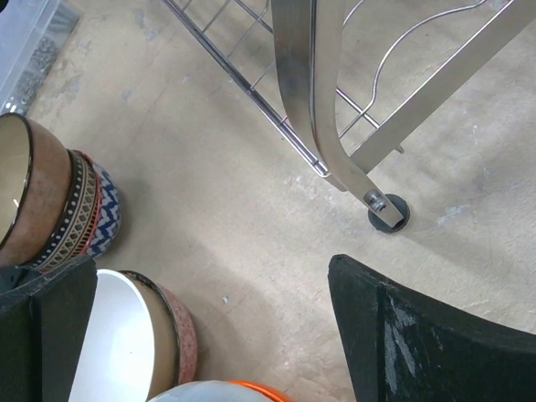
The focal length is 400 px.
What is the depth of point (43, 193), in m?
0.294
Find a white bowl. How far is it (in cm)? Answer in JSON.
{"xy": [127, 369], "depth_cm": 31.1}
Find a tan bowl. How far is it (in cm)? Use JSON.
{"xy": [33, 151], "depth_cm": 29.1}
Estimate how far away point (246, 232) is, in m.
0.307
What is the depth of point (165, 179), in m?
0.369
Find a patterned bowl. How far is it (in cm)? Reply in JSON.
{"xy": [108, 227], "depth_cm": 34.5}
